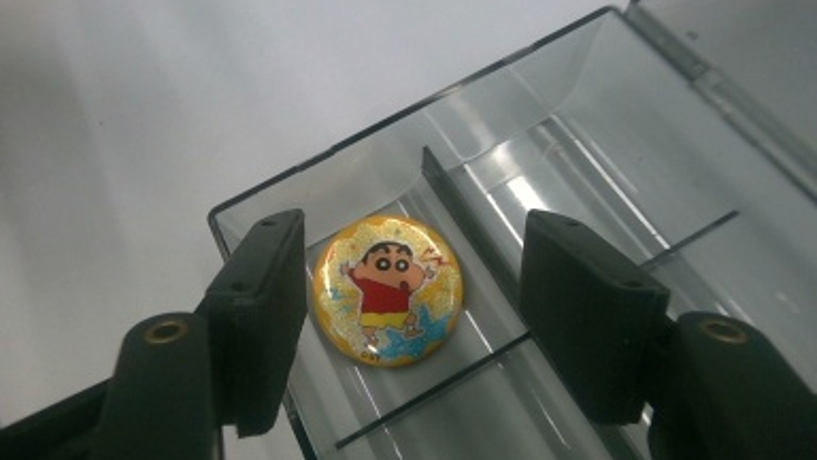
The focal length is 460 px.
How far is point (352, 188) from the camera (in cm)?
13.7
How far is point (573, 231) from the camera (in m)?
0.08
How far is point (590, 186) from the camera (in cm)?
15.2
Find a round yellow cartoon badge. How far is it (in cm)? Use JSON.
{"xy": [386, 277], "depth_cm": 13.5}
